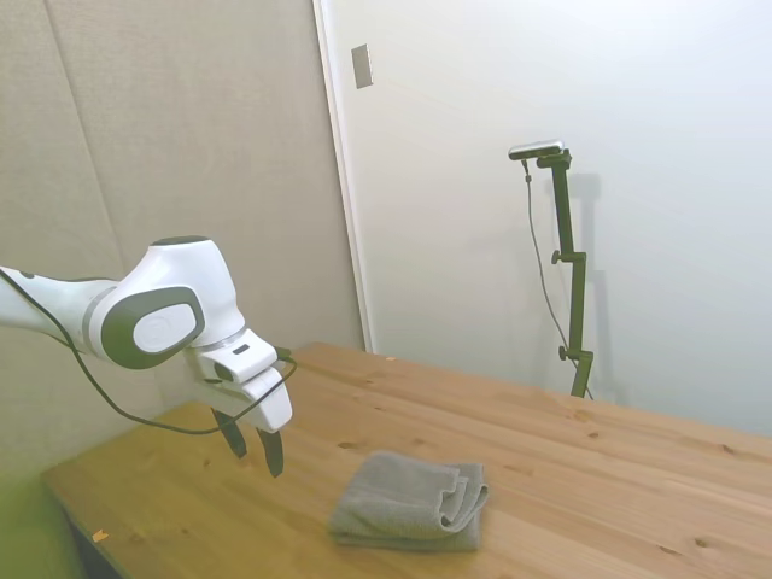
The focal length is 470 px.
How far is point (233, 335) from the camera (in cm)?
60.9
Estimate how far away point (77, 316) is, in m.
0.54
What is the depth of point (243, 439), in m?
0.73
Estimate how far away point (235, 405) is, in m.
0.64
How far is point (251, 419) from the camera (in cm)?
62.6
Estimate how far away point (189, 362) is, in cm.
61.3
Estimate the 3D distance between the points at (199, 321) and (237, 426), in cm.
23.5
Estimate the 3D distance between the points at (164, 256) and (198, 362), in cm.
14.2
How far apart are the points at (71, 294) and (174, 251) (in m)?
0.14
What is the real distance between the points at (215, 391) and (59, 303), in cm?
21.9
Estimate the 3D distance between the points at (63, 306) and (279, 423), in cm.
28.9
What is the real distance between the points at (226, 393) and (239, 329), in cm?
9.7
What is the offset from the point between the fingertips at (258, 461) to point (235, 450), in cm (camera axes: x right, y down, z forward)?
-3.9, -1.1, 1.4
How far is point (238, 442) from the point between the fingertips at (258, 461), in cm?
4.6
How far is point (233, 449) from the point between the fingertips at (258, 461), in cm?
4.6
